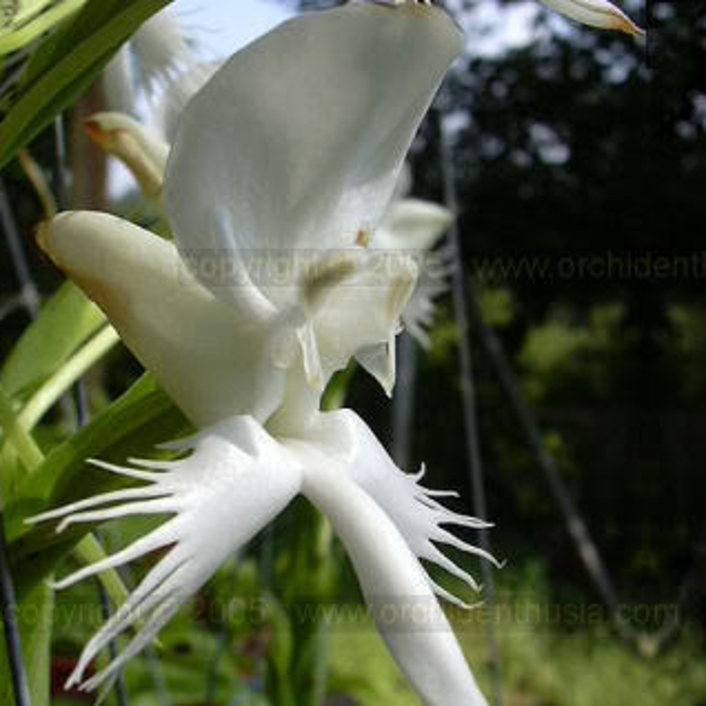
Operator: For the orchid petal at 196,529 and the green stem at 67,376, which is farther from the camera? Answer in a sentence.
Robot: Given the orchid petal at 196,529 and the green stem at 67,376, the farther one from the lens is the green stem.
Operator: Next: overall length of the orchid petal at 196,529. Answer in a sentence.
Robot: Physically, the orchid petal at 196,529 is about 3.0 cm in length.
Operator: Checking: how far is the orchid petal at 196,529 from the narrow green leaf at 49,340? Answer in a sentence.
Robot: A string stretched from the orchid petal at 196,529 to the narrow green leaf at 49,340 would measure 4.9 cm.
